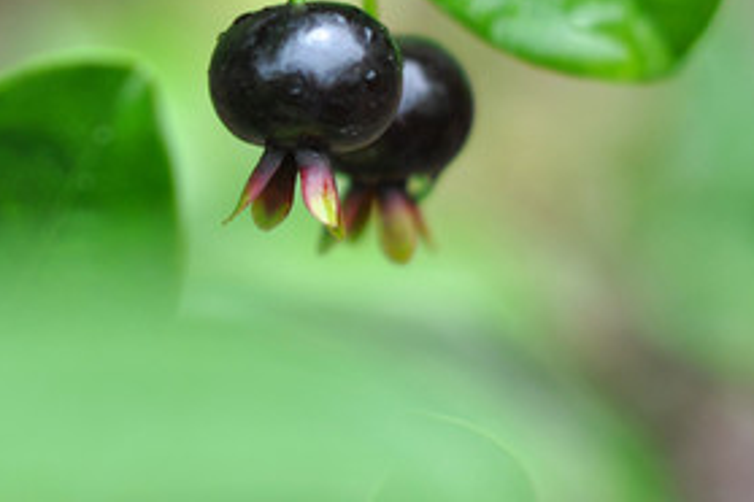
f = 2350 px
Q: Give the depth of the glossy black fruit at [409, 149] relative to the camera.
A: 22.0 centimetres
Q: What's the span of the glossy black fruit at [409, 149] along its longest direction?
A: 1.9 centimetres
